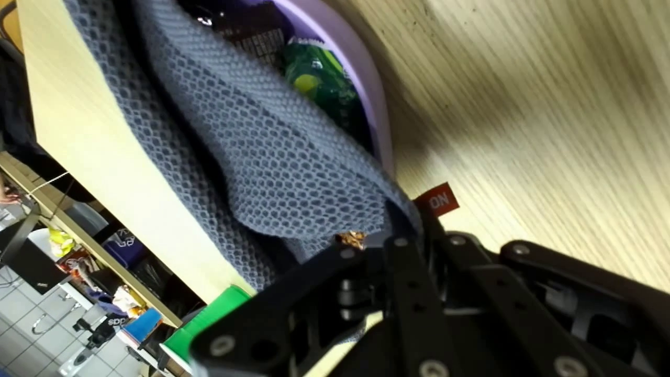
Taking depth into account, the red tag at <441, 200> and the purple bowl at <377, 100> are 52 millimetres apart.
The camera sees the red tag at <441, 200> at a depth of 166 millimetres.
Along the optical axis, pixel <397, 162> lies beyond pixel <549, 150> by 54 millimetres.
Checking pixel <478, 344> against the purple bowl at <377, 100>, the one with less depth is pixel <478, 344>.
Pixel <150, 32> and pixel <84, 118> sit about 359 millimetres from each other.
